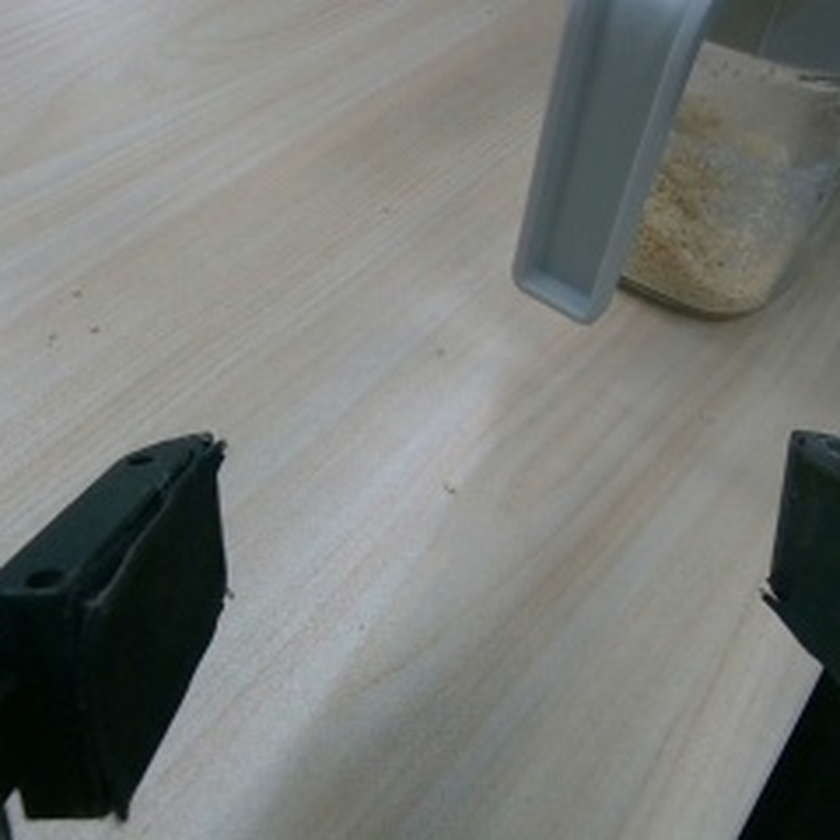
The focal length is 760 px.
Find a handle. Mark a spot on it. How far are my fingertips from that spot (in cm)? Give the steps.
Where the fingertips would meet: at (505, 470), depth ≈ 11.4 cm
Handle: at (635, 40), depth ≈ 12.5 cm
Ahead = object depth − fingertip depth = 12.5 − 11.4 = 1.1 cm
Right of the fingertips ≈ 2.3 cm
Down from the fingertips ≈ -7.0 cm
Distance = √(ahead² + right² + down²) = √(1.1² + 2.3² + (-7.0)²) = 7.4 cm
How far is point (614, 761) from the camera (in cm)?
13.5
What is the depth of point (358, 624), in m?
0.147
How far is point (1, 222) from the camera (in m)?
0.204
